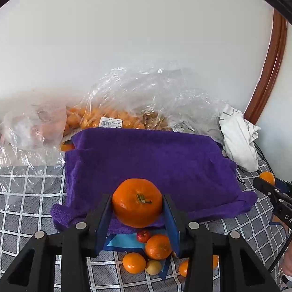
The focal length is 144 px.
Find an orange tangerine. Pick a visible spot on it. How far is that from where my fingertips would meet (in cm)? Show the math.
Where the fingertips would meet: at (136, 199), depth ≈ 13.1 cm
Orange tangerine: at (137, 202), depth ≈ 10.2 cm
Forward = object depth − fingertip depth = 10.2 − 13.1 = -2.9 cm
Right of the fingertips ≈ 0.0 cm
Down from the fingertips ≈ -0.5 cm
Distance = √(forward² + right² + down²) = √((-2.9)² + 0.0² + (-0.5)²) = 2.9 cm
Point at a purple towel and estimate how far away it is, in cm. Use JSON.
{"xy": [151, 163], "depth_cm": 30.7}
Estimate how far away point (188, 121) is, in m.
0.373
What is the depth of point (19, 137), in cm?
23.2
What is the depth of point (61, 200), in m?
0.214
